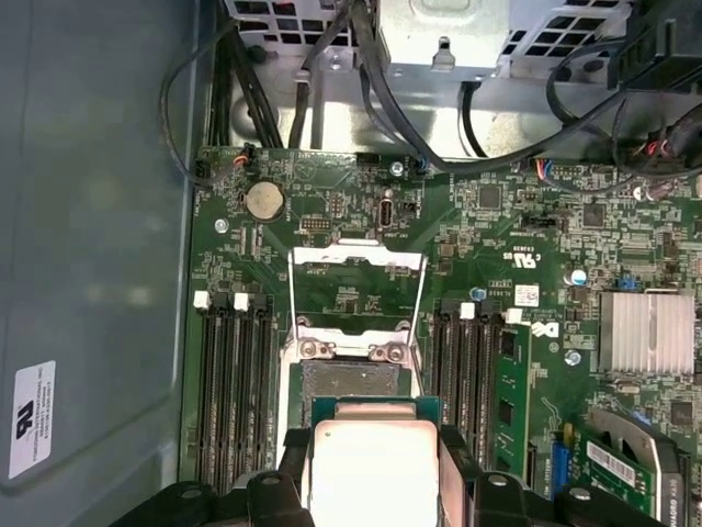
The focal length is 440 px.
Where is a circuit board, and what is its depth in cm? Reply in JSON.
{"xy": [530, 251], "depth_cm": 23.8}
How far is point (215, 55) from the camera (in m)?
0.253
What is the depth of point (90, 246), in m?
0.149
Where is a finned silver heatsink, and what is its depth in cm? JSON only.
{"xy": [647, 329], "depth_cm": 22.4}
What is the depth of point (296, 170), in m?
0.240
